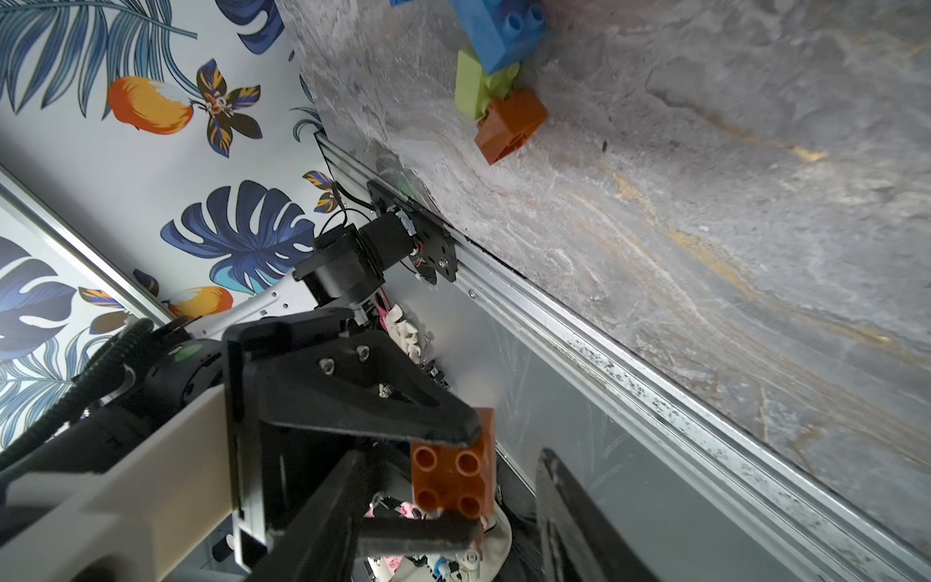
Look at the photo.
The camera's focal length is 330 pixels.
[request] Shift the hand to face the orange brick @ <454, 476>: how much over and up or down, in cm?
[reply] right 0.0 cm; down 1.7 cm
[request] How far back from the lens is the orange brick @ <454, 476>, in cm?
[reply] about 11.3 cm
[request] What planar nudge makes the fingers point straight at the lime green brick @ <480, 88>, in cm?
[reply] right 1.5 cm; up 9.9 cm
